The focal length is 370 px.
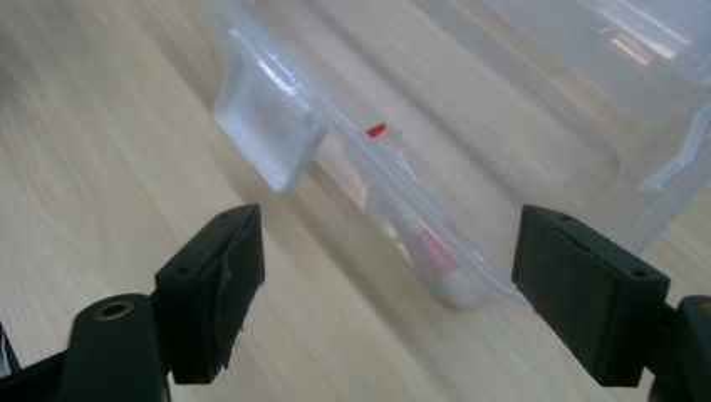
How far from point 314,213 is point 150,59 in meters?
0.190

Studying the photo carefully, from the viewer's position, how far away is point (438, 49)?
0.973ft

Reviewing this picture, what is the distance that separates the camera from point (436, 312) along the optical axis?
22.4 cm

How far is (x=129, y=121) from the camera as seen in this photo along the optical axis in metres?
0.271

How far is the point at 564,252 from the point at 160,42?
33.2 centimetres

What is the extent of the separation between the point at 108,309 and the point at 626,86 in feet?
1.171

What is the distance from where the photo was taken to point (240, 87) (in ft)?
0.670

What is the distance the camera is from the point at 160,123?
0.271 m

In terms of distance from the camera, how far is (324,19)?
307 mm

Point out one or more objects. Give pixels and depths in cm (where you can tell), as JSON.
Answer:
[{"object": "small white tube", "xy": [423, 243], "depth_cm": 21.7}, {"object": "clear plastic box", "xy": [535, 108]}, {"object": "square clear latch", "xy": [267, 126]}]

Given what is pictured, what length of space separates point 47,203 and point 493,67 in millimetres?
342

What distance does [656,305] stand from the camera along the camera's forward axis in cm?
6.6

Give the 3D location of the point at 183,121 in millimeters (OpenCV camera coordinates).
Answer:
(-128, -59, 271)

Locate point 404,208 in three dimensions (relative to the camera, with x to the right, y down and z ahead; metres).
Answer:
(0.031, 0.005, 0.228)

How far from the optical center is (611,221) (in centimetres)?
24.6

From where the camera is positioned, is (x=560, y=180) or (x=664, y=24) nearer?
(x=560, y=180)

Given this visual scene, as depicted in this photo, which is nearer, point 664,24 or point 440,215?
point 440,215

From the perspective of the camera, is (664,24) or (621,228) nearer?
(621,228)
